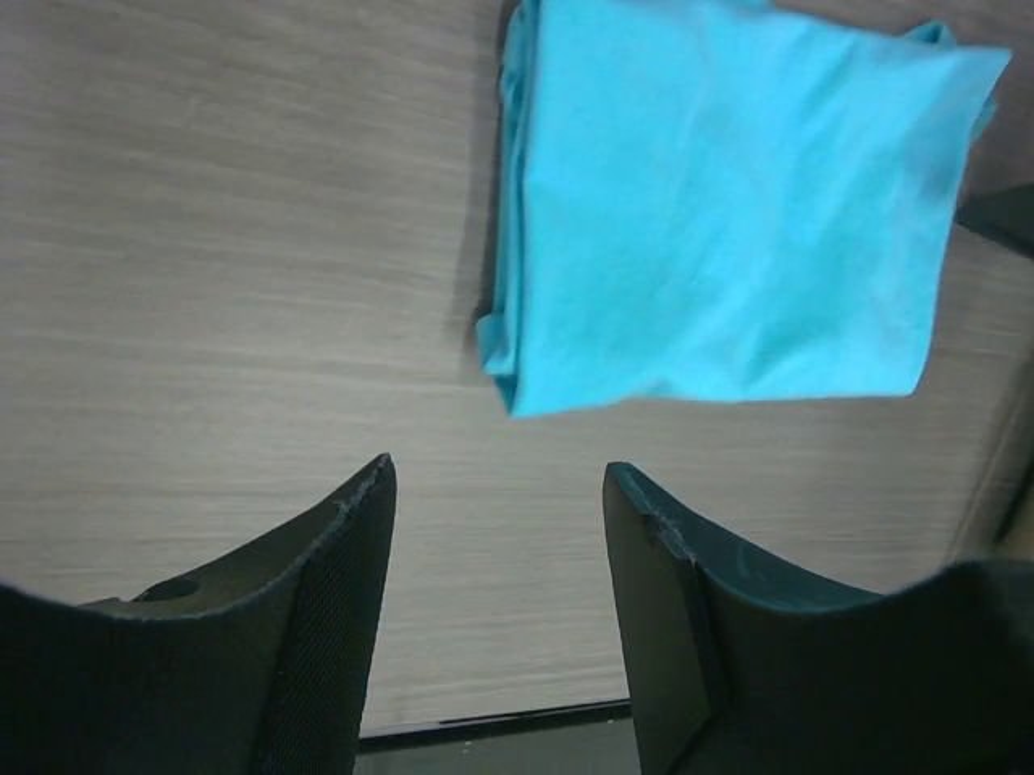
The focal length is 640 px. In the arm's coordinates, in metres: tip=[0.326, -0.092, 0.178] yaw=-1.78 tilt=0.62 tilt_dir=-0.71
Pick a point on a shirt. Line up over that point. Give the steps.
Shirt: at (727, 212)
Going straight down, the gripper lands at: (391, 318)
Gap right in the image ≈ 0.162 m
Gap up in the image ≈ 0.047 m
Image right, in the arm's axes = (cos(yaw), sin(yaw)) = (cos(-1.78), sin(-1.78)) = (-0.208, -0.978)
Image up, in the arm's axes = (-sin(yaw), cos(yaw)) = (0.978, -0.208)
Move = gap right × image right + gap up × image up = 0.162 × (-0.208, -0.978) + 0.047 × (0.978, -0.208) = (0.012, -0.168) m
Goal = tip + move = (0.326, -0.092) + (0.012, -0.168) = (0.338, -0.260) m
Distance to move = √(0.012² + (-0.168)²) = 0.168 m
Lined up already (within 0.02 m)? 0.168 ≥ 0.02, so no
